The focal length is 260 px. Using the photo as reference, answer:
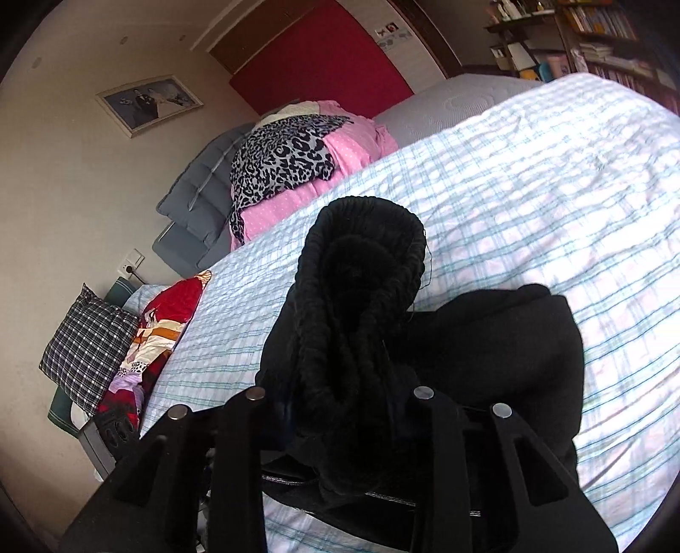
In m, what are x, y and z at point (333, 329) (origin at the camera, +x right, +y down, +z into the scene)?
(-0.001, 0.021, 0.103)

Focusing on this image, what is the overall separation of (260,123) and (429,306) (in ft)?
6.082

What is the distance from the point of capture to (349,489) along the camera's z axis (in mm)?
77

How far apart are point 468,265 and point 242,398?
262mm

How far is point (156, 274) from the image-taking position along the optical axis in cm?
129.0

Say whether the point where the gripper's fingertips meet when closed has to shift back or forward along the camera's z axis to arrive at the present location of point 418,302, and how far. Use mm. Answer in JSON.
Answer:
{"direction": "forward", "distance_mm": 149}

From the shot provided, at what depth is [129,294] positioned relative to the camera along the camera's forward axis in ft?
3.288

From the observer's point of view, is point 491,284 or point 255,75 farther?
point 255,75

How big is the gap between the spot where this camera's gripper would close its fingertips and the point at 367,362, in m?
0.037

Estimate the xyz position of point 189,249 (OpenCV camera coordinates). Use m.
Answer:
(-0.899, -0.171, 1.408)

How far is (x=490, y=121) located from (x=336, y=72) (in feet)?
10.401

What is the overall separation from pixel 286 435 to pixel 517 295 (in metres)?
0.193

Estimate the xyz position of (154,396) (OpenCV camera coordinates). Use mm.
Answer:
(-507, 327, 538)

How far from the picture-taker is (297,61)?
249.8 cm

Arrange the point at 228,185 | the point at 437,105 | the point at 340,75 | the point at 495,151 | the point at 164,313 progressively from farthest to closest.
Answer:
the point at 340,75
the point at 228,185
the point at 437,105
the point at 164,313
the point at 495,151

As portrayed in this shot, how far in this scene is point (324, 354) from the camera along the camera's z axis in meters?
0.092

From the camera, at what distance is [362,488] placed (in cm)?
7.8

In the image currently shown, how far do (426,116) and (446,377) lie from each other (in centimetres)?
166.4

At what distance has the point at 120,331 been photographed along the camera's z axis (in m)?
0.740

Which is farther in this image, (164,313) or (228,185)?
(228,185)

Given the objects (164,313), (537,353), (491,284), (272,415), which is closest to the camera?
(272,415)

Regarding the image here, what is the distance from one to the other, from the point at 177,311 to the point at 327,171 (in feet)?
2.410

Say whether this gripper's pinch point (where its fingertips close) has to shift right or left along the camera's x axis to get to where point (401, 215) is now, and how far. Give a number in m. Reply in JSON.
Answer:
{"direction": "right", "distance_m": 0.035}

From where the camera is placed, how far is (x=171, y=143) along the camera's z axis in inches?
65.50

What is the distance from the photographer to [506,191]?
289mm

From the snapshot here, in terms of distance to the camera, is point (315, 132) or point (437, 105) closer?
point (315, 132)

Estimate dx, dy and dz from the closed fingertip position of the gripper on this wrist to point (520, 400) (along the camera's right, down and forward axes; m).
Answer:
(0.122, 0.045, 0.000)
